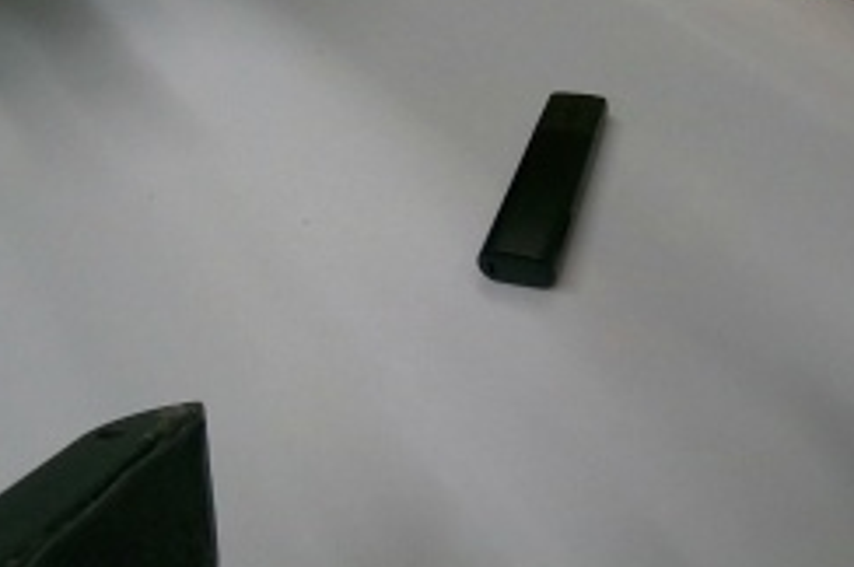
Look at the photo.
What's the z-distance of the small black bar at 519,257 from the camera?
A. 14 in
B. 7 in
B.
